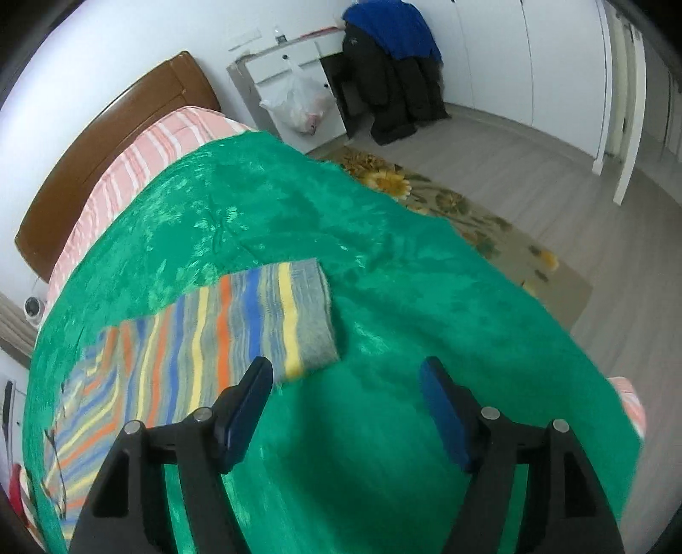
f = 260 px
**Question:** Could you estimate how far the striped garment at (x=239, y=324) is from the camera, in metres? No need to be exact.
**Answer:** 0.18 metres

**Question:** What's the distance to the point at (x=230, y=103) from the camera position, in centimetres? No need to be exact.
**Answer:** 128 centimetres

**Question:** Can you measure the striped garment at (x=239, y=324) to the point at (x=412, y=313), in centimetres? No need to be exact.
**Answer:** 12 centimetres

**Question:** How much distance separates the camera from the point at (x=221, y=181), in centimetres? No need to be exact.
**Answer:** 40 centimetres

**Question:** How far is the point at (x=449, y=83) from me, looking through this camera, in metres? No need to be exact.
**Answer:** 1.27 metres

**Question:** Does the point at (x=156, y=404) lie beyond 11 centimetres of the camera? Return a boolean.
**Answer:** True

